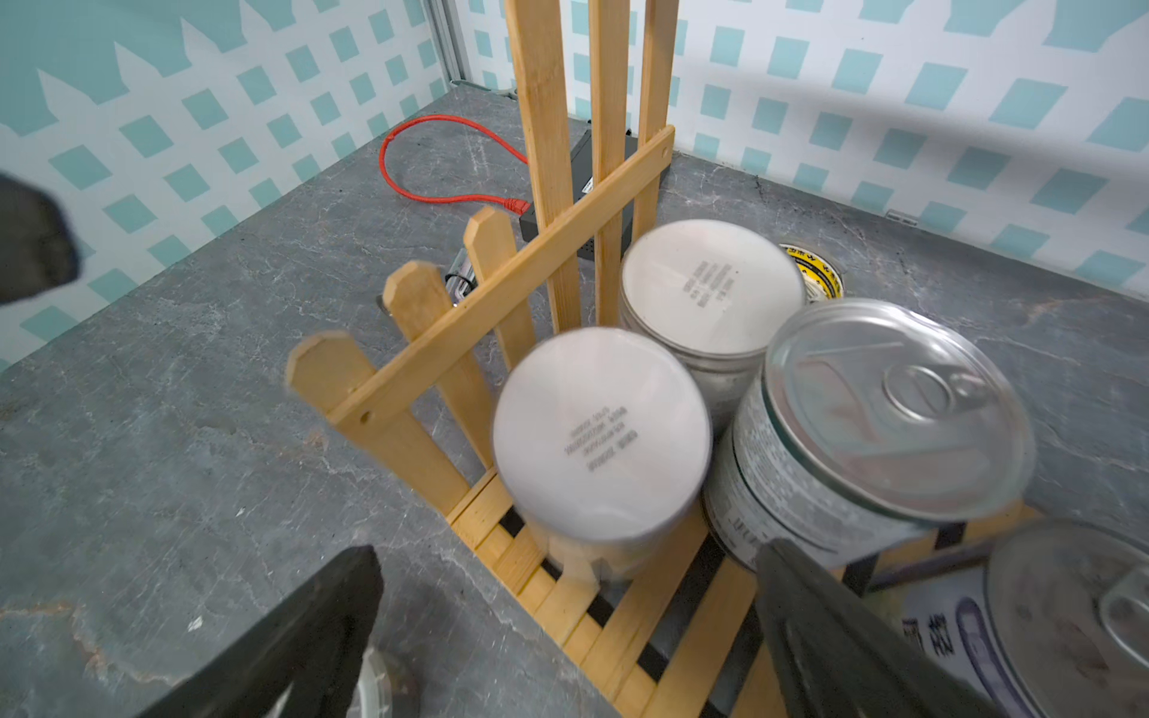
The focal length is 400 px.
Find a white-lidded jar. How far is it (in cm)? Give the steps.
Position in the image: (600, 440)
Endpoints: (518, 364), (676, 522)
Size in pixels = √((676 − 518)² + (522 − 364)²) = 223 px
Actual size ≈ 8.4 cm
Distance from the camera = focal length × actual size ÷ size in pixels = 400 × 8.4 ÷ 223 = 15.1 cm
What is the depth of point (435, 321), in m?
0.15
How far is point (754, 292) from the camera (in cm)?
18.9
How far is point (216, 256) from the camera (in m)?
0.43
